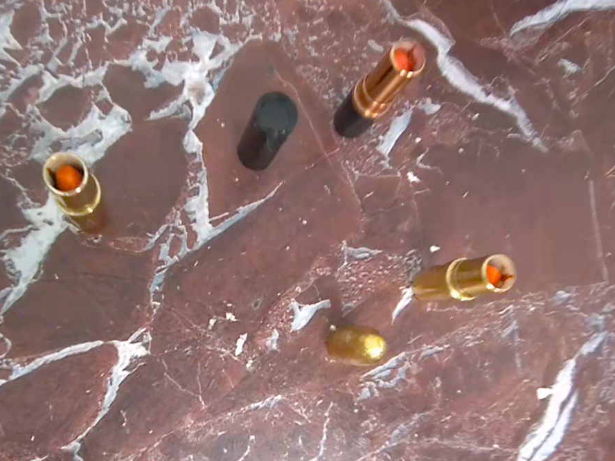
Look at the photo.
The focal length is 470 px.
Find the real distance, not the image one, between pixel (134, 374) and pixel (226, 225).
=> About 8 centimeters
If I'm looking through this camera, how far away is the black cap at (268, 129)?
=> About 21 centimeters
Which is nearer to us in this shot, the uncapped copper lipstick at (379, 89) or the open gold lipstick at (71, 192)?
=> The open gold lipstick
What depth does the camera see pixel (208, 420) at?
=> About 22 centimeters
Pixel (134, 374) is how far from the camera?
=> About 21 centimeters
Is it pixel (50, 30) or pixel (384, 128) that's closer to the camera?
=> Pixel (50, 30)
